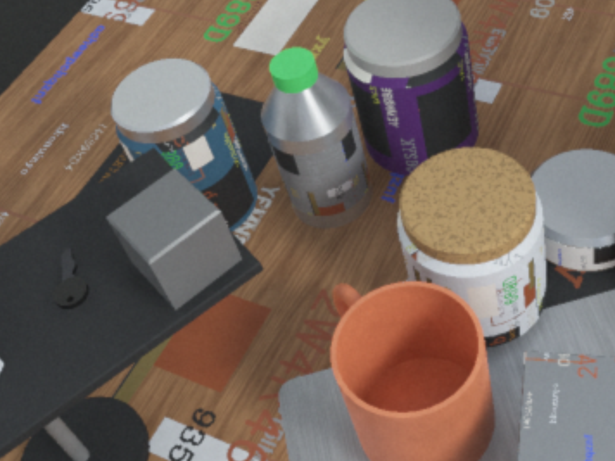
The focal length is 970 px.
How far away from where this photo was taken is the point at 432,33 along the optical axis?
0.649 metres

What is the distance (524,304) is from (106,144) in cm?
39.5

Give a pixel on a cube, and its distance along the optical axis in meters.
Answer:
(175, 237), 0.494 meters

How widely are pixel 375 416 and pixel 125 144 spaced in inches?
10.34

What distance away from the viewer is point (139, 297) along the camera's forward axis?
533mm

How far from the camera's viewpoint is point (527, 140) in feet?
2.389

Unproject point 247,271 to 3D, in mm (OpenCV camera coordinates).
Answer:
(-32, 22, 528)

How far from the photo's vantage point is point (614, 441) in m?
0.499

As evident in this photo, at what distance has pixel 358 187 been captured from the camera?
0.699m

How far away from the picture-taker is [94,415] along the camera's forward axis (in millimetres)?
655

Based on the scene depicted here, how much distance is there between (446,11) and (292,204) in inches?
7.11

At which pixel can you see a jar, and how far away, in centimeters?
(185, 132), 64.6 centimeters

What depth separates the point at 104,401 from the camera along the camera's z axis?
25.99 inches

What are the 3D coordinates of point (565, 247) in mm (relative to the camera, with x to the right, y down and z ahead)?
(169, 11, 630)

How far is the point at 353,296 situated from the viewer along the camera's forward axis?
1.914 ft
